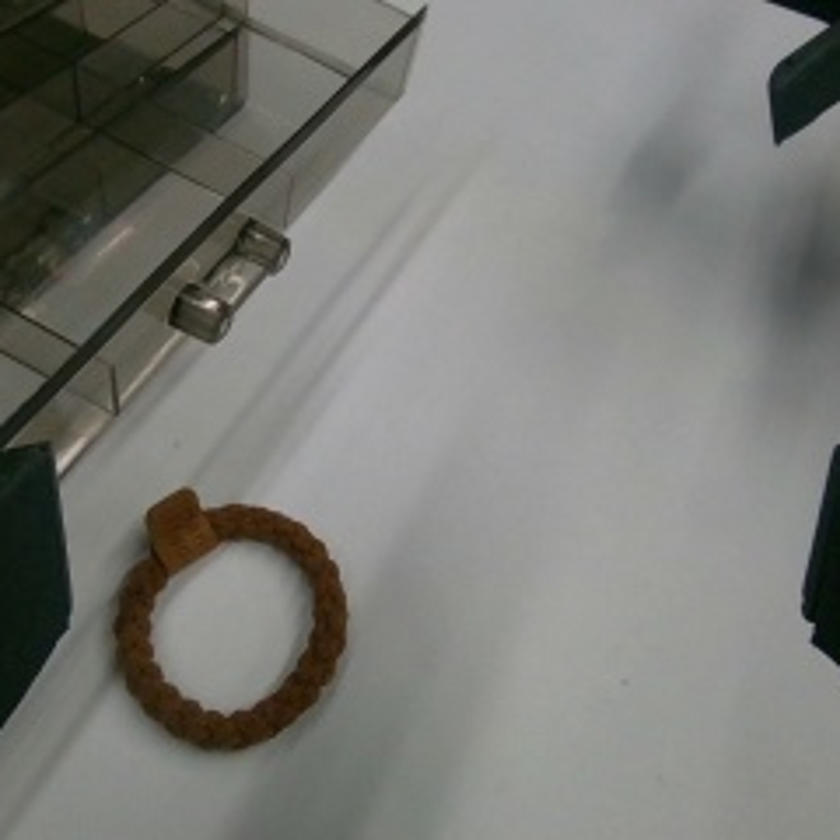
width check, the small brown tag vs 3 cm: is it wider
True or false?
False
